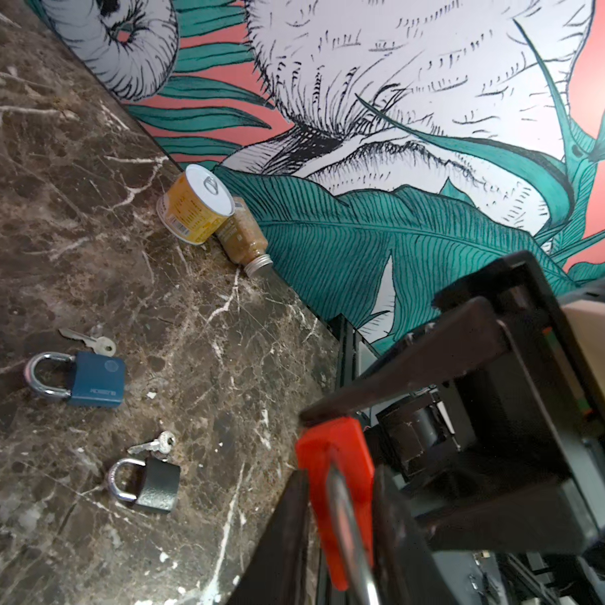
In a horizontally flipped print of this photo, which half, right or left, should you tell a friend to check for the dark grey padlock near (155, 487)?
(A) right (B) left
=> A
Trimming the image upward from its lower edge, which of the dark grey padlock near (155, 487) or the blue padlock near (96, 379) is the last to be trimmed off?
(A) the dark grey padlock (B) the blue padlock
=> B
